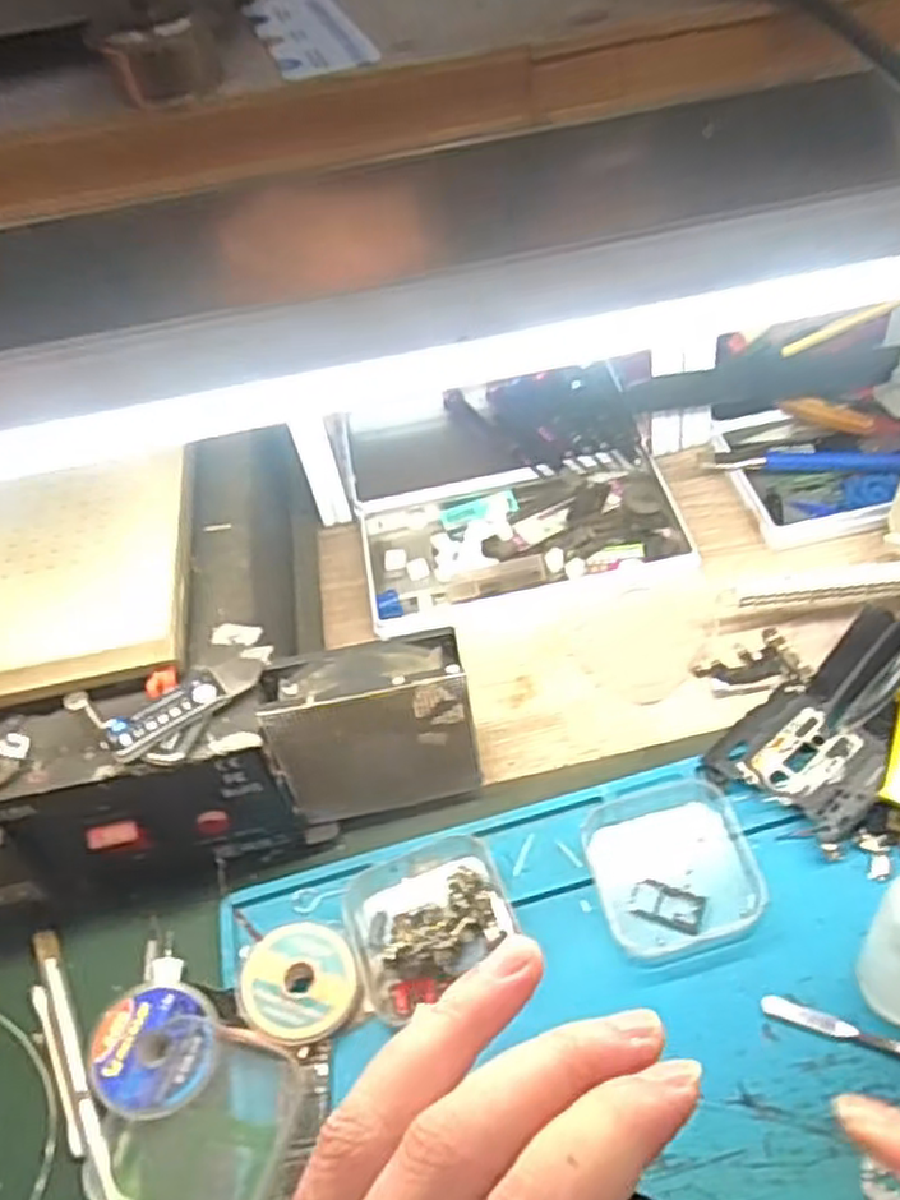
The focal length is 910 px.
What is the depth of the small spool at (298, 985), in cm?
35.2
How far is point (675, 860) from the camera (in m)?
0.369
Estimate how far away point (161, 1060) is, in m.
0.335
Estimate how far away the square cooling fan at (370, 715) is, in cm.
38.8
